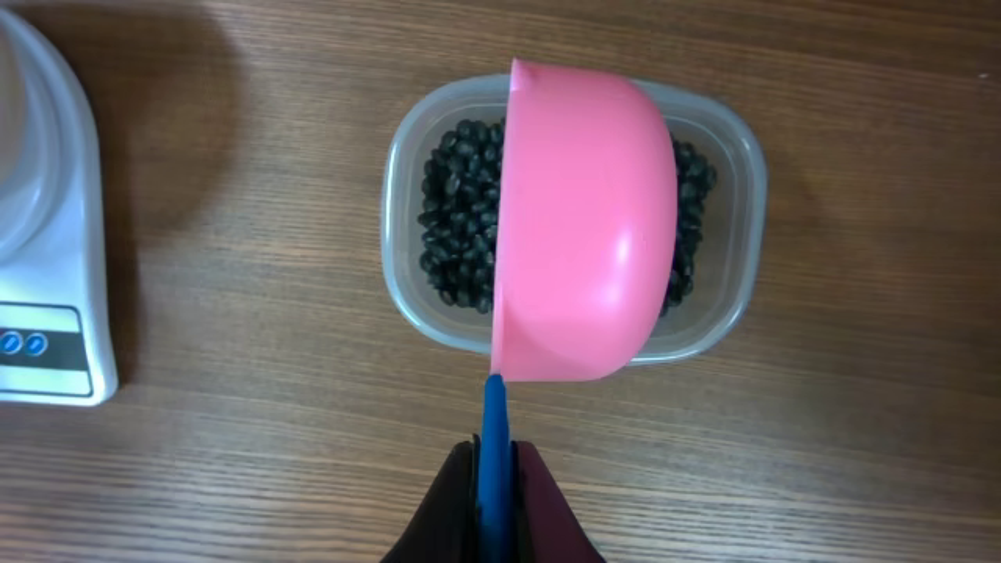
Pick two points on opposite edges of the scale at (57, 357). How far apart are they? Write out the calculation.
Physical size ≈ 19.3 cm
Edge pixels: (58, 53), (58, 404)
Size in pixels = 404 − 53 = 351 px
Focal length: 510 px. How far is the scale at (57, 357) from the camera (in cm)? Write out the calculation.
Depth = focal length × physical size / size in pixels = 510 × 19.3 / 351 = 28.0 cm
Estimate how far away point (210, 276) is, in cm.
29.4
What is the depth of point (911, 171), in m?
0.280
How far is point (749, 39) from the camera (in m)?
0.271
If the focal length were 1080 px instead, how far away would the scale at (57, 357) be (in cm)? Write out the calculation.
Depth = focal length × physical size / size in pixels = 1080 × 19.3 / 351 = 59.4 cm
